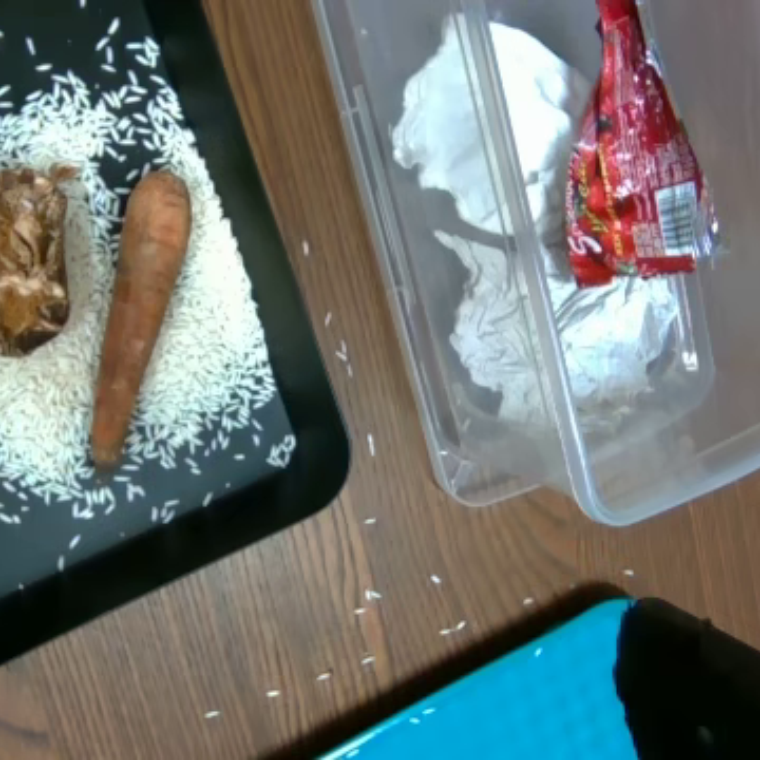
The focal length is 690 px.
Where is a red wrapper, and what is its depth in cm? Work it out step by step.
Location: (636, 178)
Edges: (577, 143), (689, 143)
Apparent span = 689 − 577 = 112 px
Actual span ≈ 5.0 cm
Distance from the camera = focal length × actual span / apparent span = 690 × 5.0 / 112 = 30.8 cm
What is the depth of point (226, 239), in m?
0.295
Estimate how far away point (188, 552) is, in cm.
28.5
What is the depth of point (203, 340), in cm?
29.8
